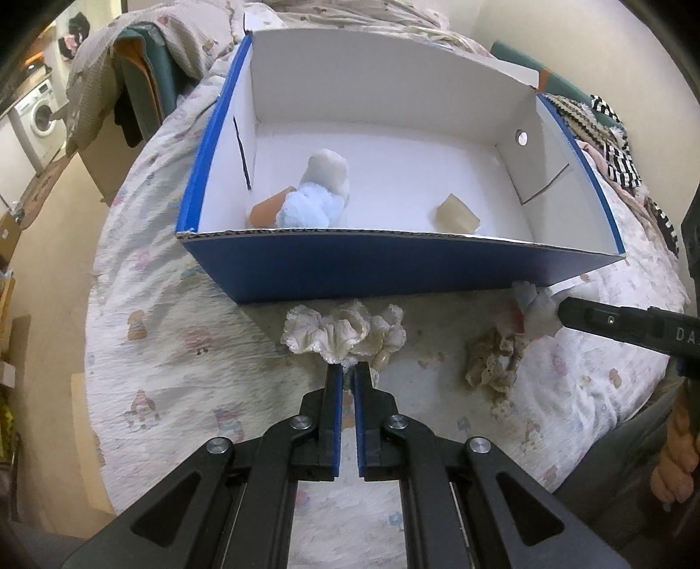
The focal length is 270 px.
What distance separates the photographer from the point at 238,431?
0.154 m

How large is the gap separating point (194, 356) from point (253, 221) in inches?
4.65

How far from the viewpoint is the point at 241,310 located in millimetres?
191

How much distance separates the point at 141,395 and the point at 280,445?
0.157 m

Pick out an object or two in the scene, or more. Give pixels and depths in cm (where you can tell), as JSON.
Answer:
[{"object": "light blue plush", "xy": [306, 208], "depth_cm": 14.2}, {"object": "blue box", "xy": [393, 273], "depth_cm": 15.3}, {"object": "beige sponge", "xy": [457, 214], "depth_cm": 23.4}, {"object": "washing machine", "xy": [40, 118]}, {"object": "cream lace scrunchie", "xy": [341, 334]}, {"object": "patterned bedcover", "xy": [175, 350], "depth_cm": 16.8}]

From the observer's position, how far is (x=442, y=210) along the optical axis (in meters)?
0.236

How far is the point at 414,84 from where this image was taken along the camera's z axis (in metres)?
0.217

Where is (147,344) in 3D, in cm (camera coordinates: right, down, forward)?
(-15.4, 3.5, 16.4)

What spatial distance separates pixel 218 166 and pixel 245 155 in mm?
84

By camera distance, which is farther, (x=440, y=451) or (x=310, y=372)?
(x=310, y=372)

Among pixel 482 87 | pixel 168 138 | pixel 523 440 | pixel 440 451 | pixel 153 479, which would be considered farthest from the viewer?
pixel 168 138

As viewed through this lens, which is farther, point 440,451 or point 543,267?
point 543,267

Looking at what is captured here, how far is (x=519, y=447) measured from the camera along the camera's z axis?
0.166 meters

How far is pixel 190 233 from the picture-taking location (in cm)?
8.8

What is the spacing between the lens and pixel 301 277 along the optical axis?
149 mm

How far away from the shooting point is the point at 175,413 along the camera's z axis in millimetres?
149

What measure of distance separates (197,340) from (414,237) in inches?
6.44

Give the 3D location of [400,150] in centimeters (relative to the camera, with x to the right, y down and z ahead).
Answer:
(5.9, -16.6, 26.7)
